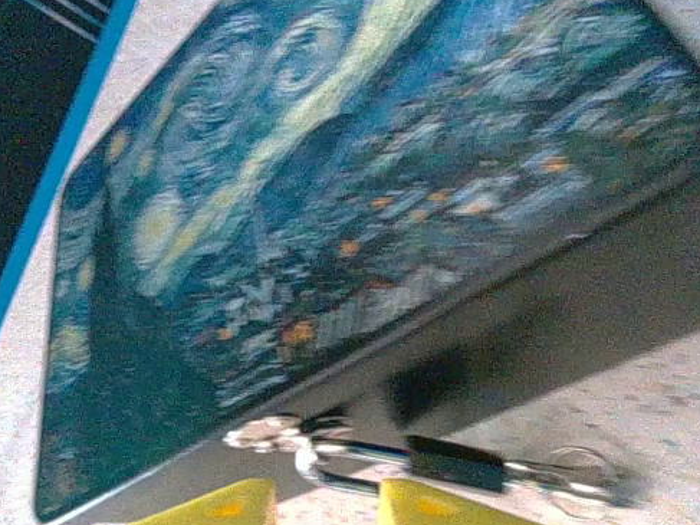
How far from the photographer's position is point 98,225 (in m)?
0.242

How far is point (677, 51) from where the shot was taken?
0.104 metres

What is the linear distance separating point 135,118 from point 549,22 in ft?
0.623

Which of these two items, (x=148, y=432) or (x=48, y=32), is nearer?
(x=148, y=432)

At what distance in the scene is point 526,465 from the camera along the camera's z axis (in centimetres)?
17.6

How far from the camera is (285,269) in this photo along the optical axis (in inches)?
5.95

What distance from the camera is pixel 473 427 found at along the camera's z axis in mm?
192

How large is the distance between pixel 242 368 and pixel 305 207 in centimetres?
4.7

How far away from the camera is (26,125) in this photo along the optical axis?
0.619m

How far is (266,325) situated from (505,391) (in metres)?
0.075

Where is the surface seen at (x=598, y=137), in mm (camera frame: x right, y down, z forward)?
(46, -23, 107)

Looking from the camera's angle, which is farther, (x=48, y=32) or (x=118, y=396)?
(x=48, y=32)

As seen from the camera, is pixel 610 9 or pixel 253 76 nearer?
pixel 610 9

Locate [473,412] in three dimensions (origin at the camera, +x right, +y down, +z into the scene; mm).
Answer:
(39, 48, 178)

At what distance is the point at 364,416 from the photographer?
0.158 meters

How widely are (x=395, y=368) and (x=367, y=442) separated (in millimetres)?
54

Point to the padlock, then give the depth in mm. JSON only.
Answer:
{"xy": [440, 460], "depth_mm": 155}

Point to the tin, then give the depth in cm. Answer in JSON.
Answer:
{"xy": [404, 161], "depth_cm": 13.6}

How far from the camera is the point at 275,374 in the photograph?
0.141 metres
